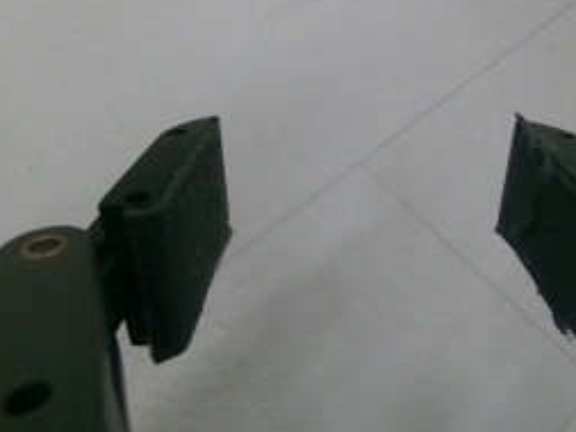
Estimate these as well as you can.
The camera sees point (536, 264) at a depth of 9 cm.
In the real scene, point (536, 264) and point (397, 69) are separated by 11 cm, point to point.
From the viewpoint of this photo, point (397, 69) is 18 cm away.
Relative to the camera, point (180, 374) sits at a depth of 13 cm.
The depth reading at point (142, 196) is 8 cm.
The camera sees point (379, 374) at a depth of 13 cm.
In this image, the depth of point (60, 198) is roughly 16 cm.
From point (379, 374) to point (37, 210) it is 11 cm.
